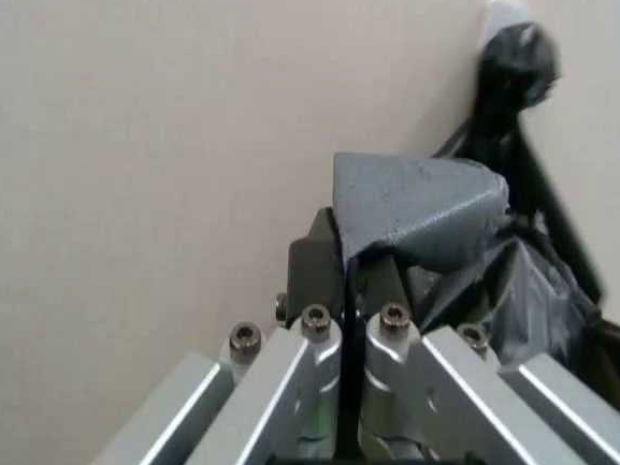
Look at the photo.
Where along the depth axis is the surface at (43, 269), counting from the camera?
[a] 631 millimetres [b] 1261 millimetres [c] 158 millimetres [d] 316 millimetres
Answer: d
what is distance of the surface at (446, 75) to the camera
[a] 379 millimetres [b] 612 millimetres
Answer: a
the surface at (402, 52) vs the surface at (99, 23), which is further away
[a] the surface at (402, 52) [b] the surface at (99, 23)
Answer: a
